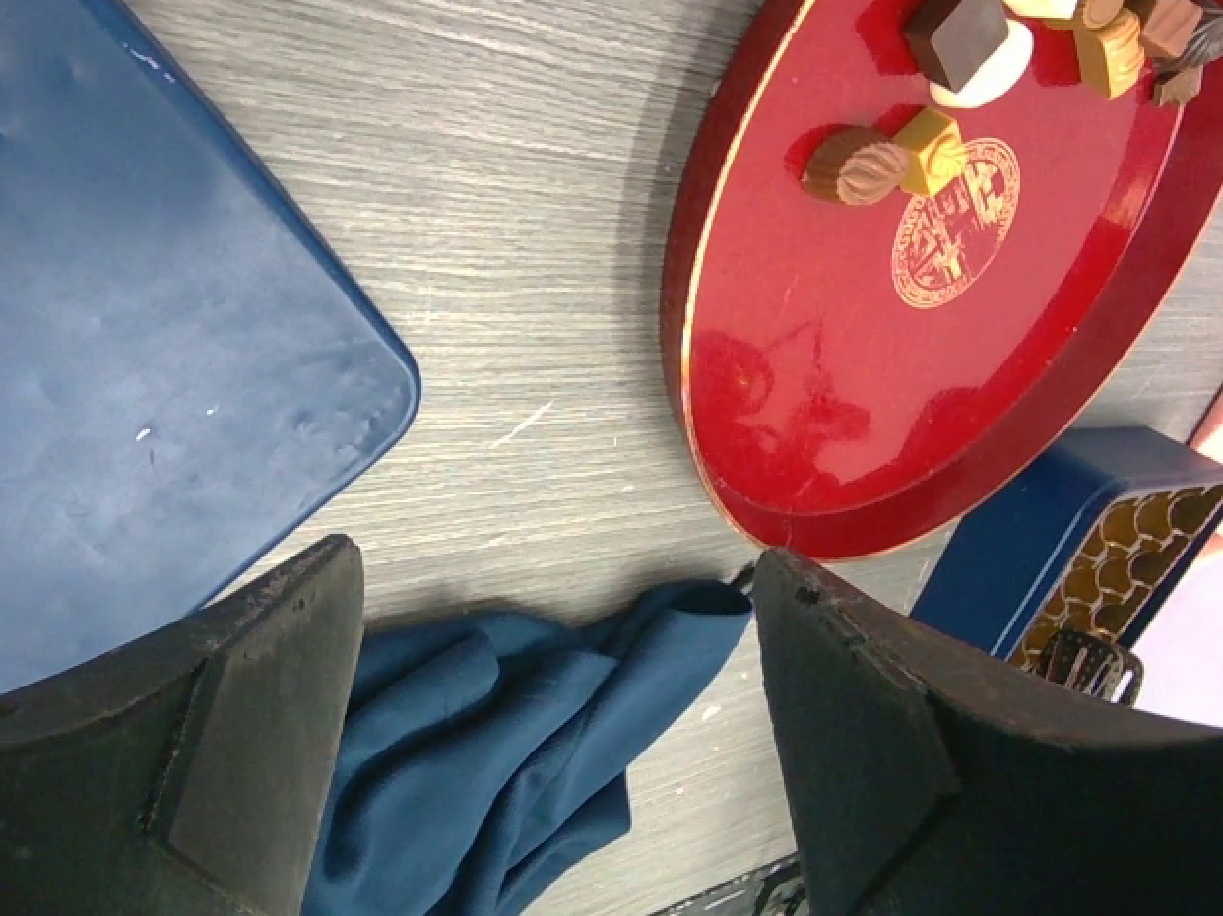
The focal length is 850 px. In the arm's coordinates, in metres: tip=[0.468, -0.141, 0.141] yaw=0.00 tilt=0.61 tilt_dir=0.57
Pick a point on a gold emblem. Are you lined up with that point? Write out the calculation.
Gold emblem: at (954, 225)
Spot straight below the gripper: (351, 329)
Error right in the picture ≈ 0.248 m
Error up in the picture ≈ -0.010 m (as if seen from straight overhead; perspective puts the point's pixel above the landing spot)
Picture right, in the arm's axes = (cos(yaw), sin(yaw)) = (cos(0.00), sin(0.00)) = (1.000, 0.000)
Picture up, in the arm's axes = (-sin(yaw), cos(yaw)) = (0.000, 1.000)
Move = error right · picture right + error up · picture up = 0.248 · (1.000, 0.000) + (-0.010) · (0.000, 1.000) = (0.248, -0.010) m
Goal = tip + move = (0.468, -0.141) + (0.248, -0.010) = (0.716, -0.151) m
Length of the move = √(0.248² + (-0.010)²) = 0.248 m
Lined up (within 0.02 m)? 0.248 ≥ 0.02, so no
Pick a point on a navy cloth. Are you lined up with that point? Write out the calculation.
Navy cloth: at (509, 708)
Spot straight below the gripper: (351, 329)
Error right in the picture ≈ 0.033 m
Error up in the picture ≈ -0.153 m
Picture right, in the arm's axes = (cos(yaw), sin(yaw)) = (cos(0.00), sin(0.00)) = (1.000, 0.000)
Picture up, in the arm's axes = (-sin(yaw), cos(yaw)) = (0.000, 1.000)
Move = error right · picture right + error up · picture up = 0.033 · (1.000, 0.000) + (-0.153) · (0.000, 1.000) = (0.033, -0.153) m
Goal = tip + move = (0.468, -0.141) + (0.033, -0.153) = (0.501, -0.294) m
Length of the move = √(0.033² + (-0.153)²) = 0.157 m
Lined up (within 0.02 m)? 0.157 ≥ 0.02, so no
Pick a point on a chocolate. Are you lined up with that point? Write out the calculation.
Chocolate: at (855, 168)
Spot straight below the gripper: (351, 329)
Error right in the picture ≈ 0.168 m
Error up in the picture ≈ 0.025 m
Picture right, in the arm's axes = (cos(yaw), sin(yaw)) = (cos(0.00), sin(0.00)) = (1.000, 0.000)
Picture up, in the arm's axes = (-sin(yaw), cos(yaw)) = (0.000, 1.000)
Move = error right · picture right + error up · picture up = 0.168 · (1.000, 0.000) + 0.025 · (0.000, 1.000) = (0.168, 0.025) m
Goal = tip + move = (0.468, -0.141) + (0.168, 0.025) = (0.636, -0.116) m
Length of the move = √(0.168² + 0.025²) = 0.170 m
Lined up (within 0.02 m)? 0.170 ≥ 0.02, so no
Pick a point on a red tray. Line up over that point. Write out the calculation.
Red tray: at (897, 335)
Spot straight below the gripper: (351, 329)
Error right in the picture ≈ 0.233 m
Error up in the picture ≈ -0.056 m
Picture right, in the arm's axes = (cos(yaw), sin(yaw)) = (cos(0.00), sin(0.00)) = (1.000, 0.000)
Picture up, in the arm's axes = (-sin(yaw), cos(yaw)) = (0.000, 1.000)
Move = error right · picture right + error up · picture up = 0.233 · (1.000, 0.000) + (-0.056) · (0.000, 1.000) = (0.233, -0.056) m
Goal = tip + move = (0.468, -0.141) + (0.233, -0.056) = (0.701, -0.197) m
Length of the move = √(0.233² + (-0.056)²) = 0.240 m
Lined up already (within 0.02 m)? 0.240 ≥ 0.02, so no
